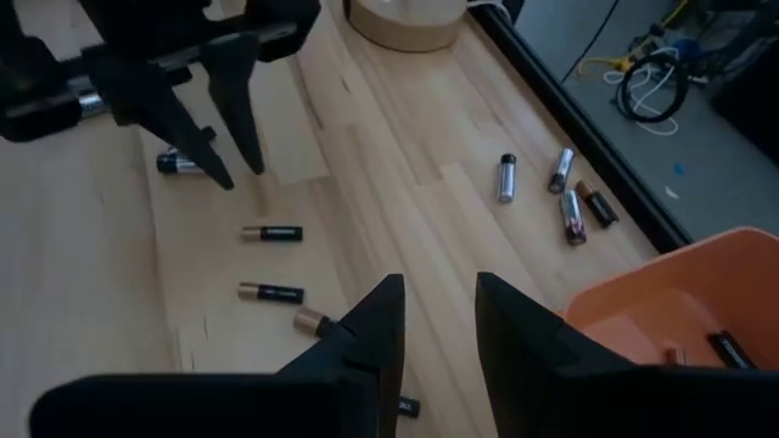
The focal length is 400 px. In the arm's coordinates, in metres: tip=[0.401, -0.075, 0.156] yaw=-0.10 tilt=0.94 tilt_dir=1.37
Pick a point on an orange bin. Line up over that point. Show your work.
Orange bin: at (701, 292)
Where the gripper would land: (371, 391)
Error right in the image ~ 0.259 m
Error up in the image ~ 0.077 m
Image right, in the arm's axes = (cos(yaw), sin(yaw)) = (cos(-0.10), sin(-0.10)) = (0.995, -0.100)
Image up, in the arm's axes = (-sin(yaw), cos(yaw)) = (0.100, 0.995)
Move = error right * image right + error up * image up = 0.259 * (0.995, -0.100) + 0.077 * (0.100, 0.995) = (0.265, 0.051) m
Goal = tip + move = (0.401, -0.075) + (0.265, 0.051) = (0.666, -0.024) m
Length of the move = sqrt(0.265**2 + 0.051**2) = 0.270 m
Lined up before moving (within 0.02 m)? 0.270 >= 0.02, so no
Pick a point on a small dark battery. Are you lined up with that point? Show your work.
Small dark battery: at (604, 214)
Where the gripper would land: (371, 391)
Error right in the image ~ 0.199 m
Error up in the image ~ 0.149 m
Image right, in the arm's axes = (cos(yaw), sin(yaw)) = (cos(-0.10), sin(-0.10)) = (0.995, -0.100)
Image up, in the arm's axes = (-sin(yaw), cos(yaw)) = (0.100, 0.995)
Move = error right * image right + error up * image up = 0.199 * (0.995, -0.100) + 0.149 * (0.100, 0.995) = (0.213, 0.128) m
Goal = tip + move = (0.401, -0.075) + (0.213, 0.128) = (0.614, 0.053) m
Length of the move = sqrt(0.213**2 + 0.128**2) = 0.249 m
Lined up (within 0.02 m)? 0.249 >= 0.02, so no
